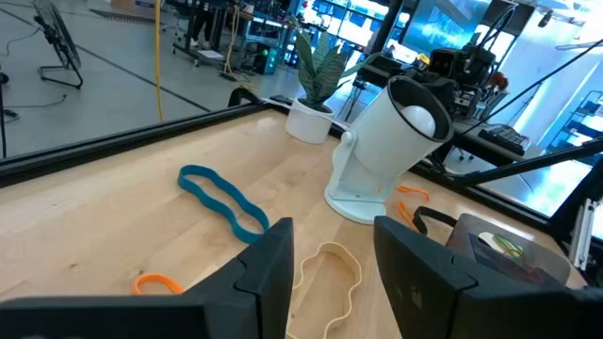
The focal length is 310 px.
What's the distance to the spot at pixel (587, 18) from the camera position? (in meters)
approximately 4.286 m
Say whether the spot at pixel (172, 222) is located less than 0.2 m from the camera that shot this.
no
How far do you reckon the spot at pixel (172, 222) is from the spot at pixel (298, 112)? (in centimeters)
approximately 39.5 cm
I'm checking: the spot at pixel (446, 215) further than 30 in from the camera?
no
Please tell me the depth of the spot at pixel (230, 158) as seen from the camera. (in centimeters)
approximately 48.9 cm
